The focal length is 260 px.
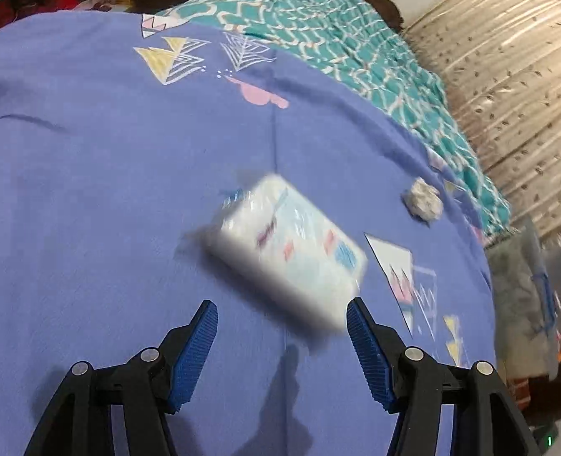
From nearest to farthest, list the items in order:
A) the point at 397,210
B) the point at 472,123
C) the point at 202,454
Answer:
the point at 202,454 → the point at 397,210 → the point at 472,123

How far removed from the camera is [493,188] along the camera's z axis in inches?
28.04

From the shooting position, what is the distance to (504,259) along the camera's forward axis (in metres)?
0.517

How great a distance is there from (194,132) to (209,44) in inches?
7.44

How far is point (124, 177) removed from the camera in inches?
5.54

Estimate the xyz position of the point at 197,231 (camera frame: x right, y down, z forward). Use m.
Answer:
(-0.052, 0.002, 0.155)

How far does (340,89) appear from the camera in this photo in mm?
372

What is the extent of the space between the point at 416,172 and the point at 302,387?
402mm

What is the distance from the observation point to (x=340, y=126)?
1.091 ft

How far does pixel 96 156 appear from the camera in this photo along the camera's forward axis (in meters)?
0.133

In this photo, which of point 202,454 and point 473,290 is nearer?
point 202,454

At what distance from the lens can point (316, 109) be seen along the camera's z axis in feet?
1.045

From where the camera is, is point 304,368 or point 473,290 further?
point 473,290

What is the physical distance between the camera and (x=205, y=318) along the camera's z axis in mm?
98

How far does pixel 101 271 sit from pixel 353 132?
0.348 meters

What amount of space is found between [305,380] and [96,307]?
13.4cm

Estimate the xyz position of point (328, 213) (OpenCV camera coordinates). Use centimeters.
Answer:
(4.4, -1.3, 23.2)

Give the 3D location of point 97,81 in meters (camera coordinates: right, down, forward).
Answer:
(-0.162, -0.133, 0.156)

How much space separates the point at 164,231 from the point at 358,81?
2.025 feet

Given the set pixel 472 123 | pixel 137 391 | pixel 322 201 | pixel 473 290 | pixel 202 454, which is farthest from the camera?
pixel 472 123

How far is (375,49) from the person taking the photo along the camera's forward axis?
3.639 feet

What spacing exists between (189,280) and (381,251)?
0.198m

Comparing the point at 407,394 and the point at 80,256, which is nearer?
the point at 407,394
